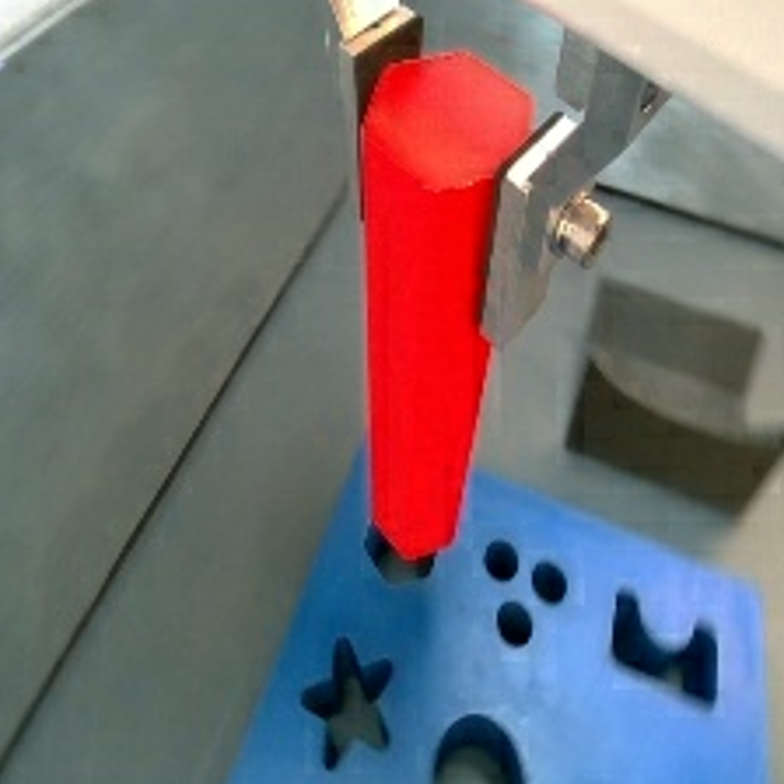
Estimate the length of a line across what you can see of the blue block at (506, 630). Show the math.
Real size ≈ 24.0 cm
Endpoints: (292, 630), (761, 630)
Size in pixels = 761 − 292 = 469 px
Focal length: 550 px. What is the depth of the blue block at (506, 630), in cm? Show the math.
Depth = focal length × real size / size in pixels = 550 × 24.0 / 469 = 28.1 cm
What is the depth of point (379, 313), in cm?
15.1
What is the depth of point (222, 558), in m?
0.354
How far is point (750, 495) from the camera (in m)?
0.344
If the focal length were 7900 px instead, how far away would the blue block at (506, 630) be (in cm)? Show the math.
Depth = focal length × real size / size in pixels = 7900 × 24.0 / 469 = 404.3 cm
